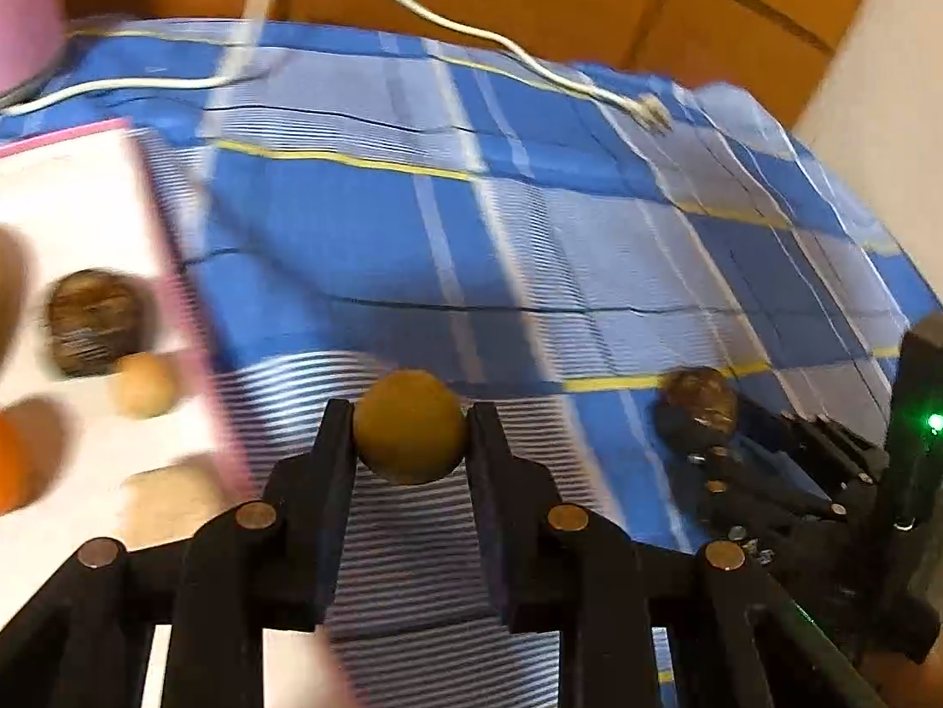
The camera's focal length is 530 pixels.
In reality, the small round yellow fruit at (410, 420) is one inch wide.
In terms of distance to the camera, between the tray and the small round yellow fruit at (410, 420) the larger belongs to the tray.
